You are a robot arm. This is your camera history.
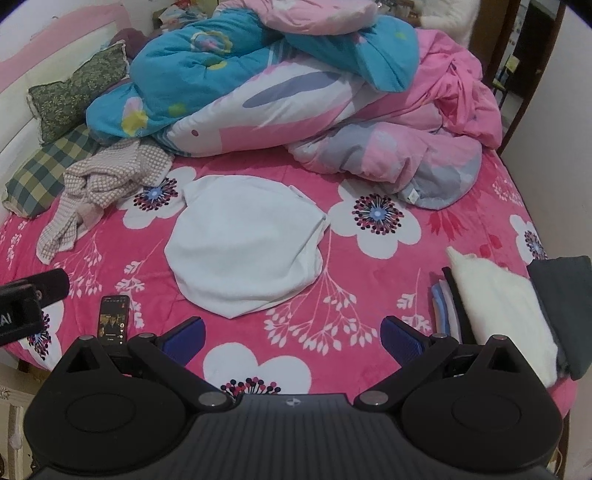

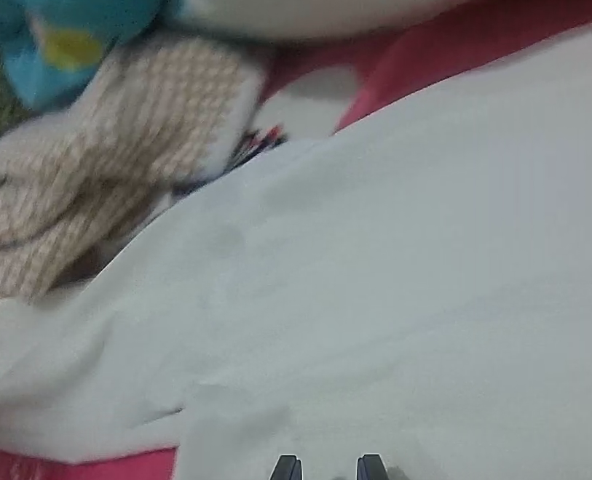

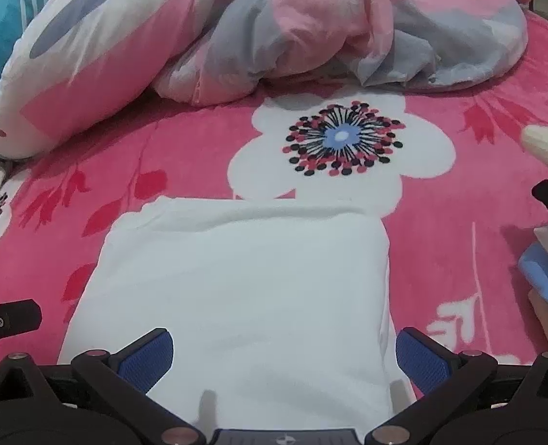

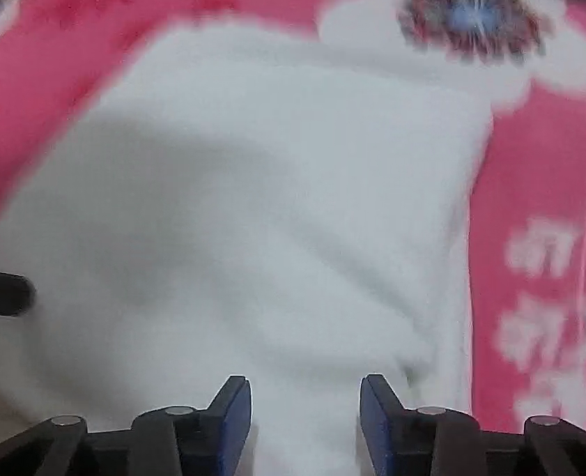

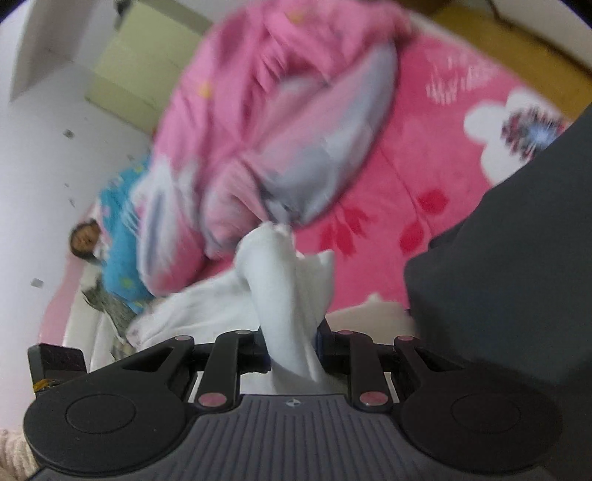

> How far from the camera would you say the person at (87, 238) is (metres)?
1.213 metres.
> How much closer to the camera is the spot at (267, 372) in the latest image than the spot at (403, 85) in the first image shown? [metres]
0.424 metres.
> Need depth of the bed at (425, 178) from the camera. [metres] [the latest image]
0.378 metres.
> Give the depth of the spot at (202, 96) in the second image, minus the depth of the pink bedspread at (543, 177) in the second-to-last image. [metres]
0.082 metres.
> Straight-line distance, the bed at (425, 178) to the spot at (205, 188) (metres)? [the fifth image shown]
0.490 metres.
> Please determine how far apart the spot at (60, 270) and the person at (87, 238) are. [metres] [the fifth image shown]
0.333 metres.
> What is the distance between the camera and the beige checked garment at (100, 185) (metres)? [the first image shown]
0.555 metres.
